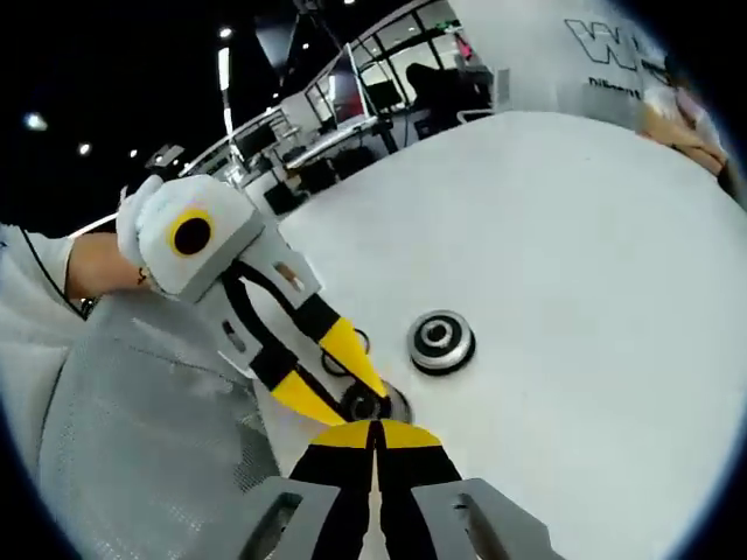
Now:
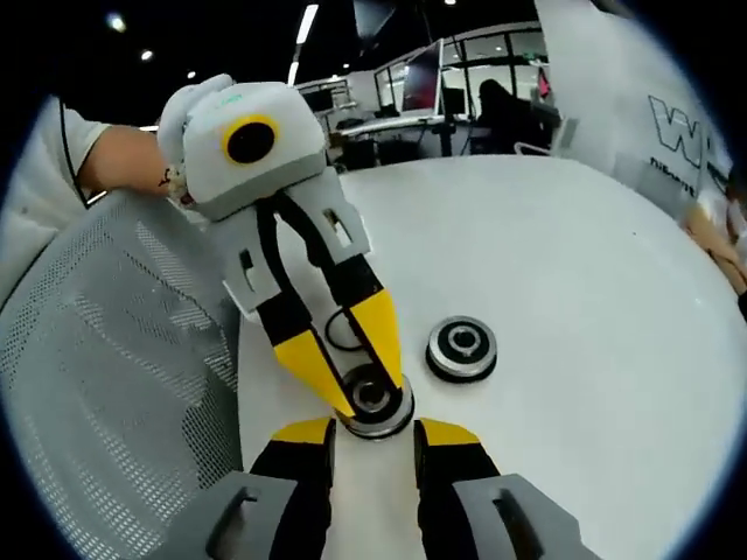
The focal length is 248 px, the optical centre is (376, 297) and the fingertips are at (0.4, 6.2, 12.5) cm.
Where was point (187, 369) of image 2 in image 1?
[223, 432]
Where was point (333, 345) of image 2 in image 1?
[330, 374]
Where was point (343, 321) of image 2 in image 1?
[324, 352]
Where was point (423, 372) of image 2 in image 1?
[411, 373]
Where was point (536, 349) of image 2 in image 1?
[513, 318]
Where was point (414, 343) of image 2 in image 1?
[397, 348]
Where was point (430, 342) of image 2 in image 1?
[409, 344]
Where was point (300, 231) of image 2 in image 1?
[265, 286]
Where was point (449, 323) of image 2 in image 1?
[419, 323]
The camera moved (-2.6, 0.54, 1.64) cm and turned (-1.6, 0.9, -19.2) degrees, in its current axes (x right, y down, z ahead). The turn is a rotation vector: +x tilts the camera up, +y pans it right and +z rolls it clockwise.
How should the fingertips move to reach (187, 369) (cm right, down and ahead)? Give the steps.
Match in image 1: (223, 432)
Lens distortion: too large to triangulate
Estimated depth ≈ 14.5 cm
Right of the camera ≈ -14.7 cm
Down from the camera ≈ 5.6 cm
Offset = (right, down, depth) - fingertips = (-14.7, 5.6, 14.5) - (0.4, 6.2, 12.5) = (-15.1, -0.6, 2.0) cm
Between the fingers? no
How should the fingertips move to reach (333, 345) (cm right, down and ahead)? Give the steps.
Match in image 1: (330, 374)
Lens distortion: too large to triangulate
Estimated depth ≈ 16.9 cm
Right of the camera = (x - centre x) * depth / focal length = (333 - 376) * 16.9 / 248 = -2.9 cm
Down from the camera = (y - centre y) * depth / focal length = (345 - 297) * 16.9 / 248 = 3.3 cm
Offset = (right, down, depth) - fingertips = (-2.9, 3.3, 16.9) - (0.4, 6.2, 12.5) = (-3.3, -2.9, 4.4) cm
Between the fingers? no
